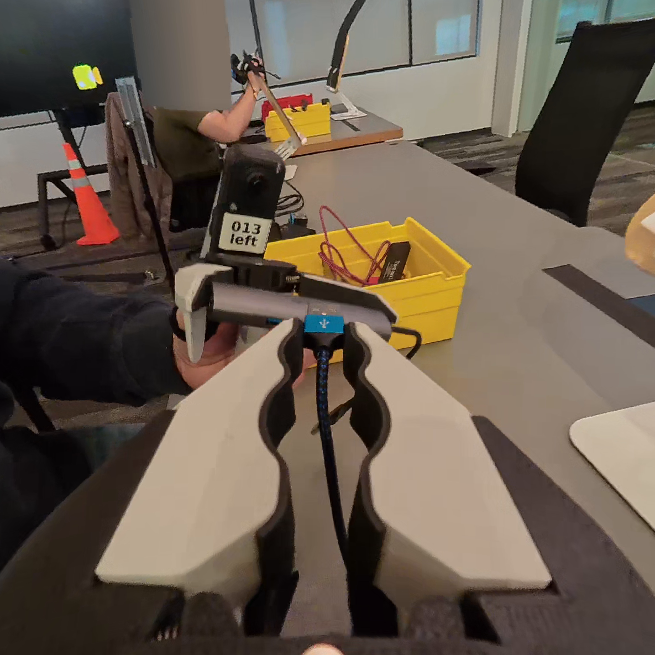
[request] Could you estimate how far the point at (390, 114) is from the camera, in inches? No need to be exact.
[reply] Approx. 202 inches.
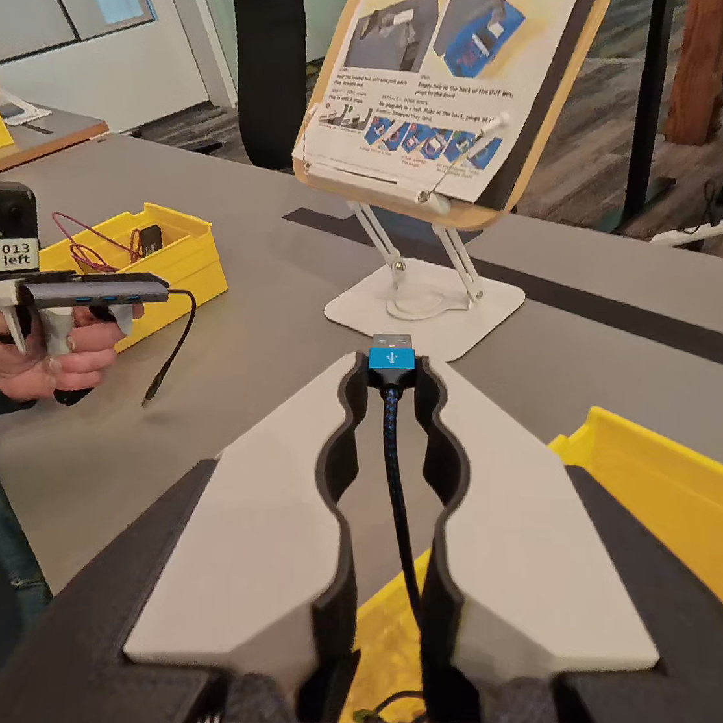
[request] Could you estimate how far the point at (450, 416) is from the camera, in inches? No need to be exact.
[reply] Approx. 4 inches.
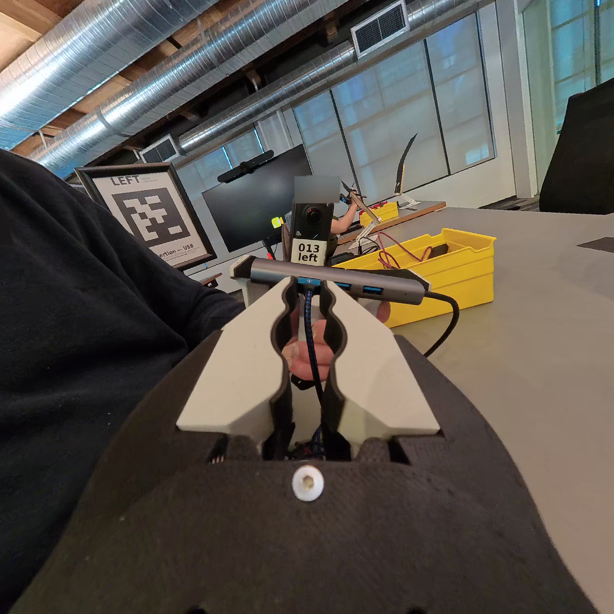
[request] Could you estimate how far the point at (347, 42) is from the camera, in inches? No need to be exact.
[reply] Approx. 142 inches.
